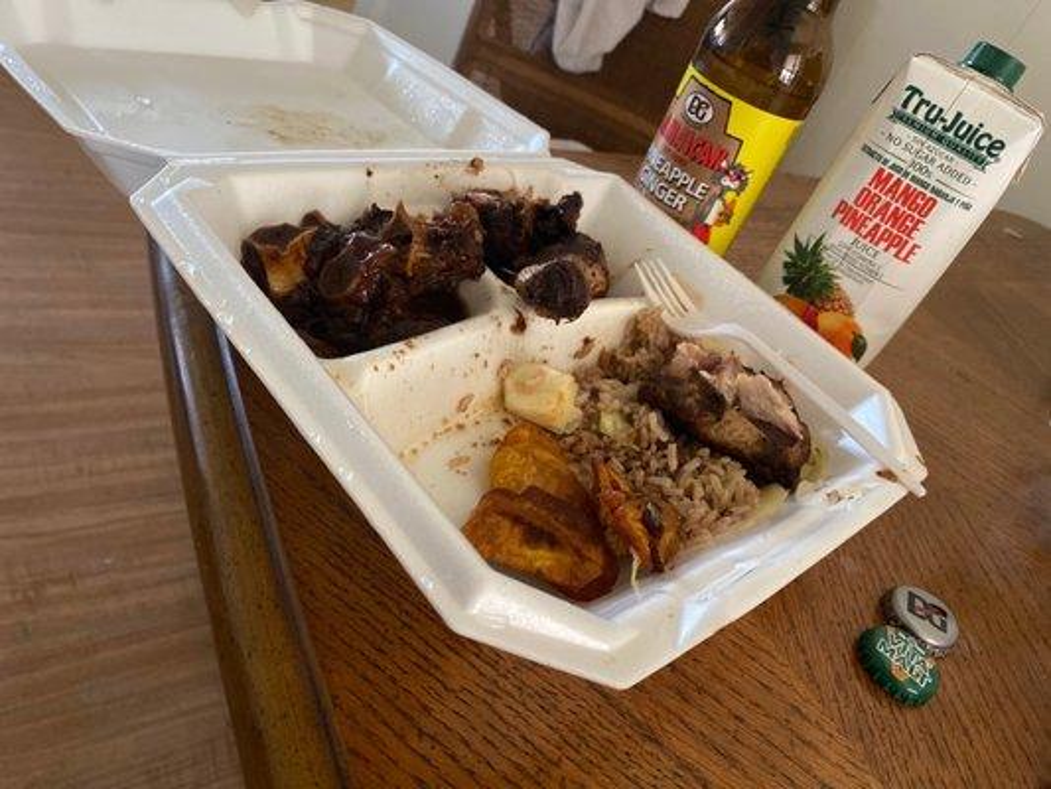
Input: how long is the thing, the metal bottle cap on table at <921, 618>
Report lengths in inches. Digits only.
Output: 1.1
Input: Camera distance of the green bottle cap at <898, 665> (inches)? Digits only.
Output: 12.9
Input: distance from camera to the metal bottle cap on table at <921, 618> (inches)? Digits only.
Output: 13.9
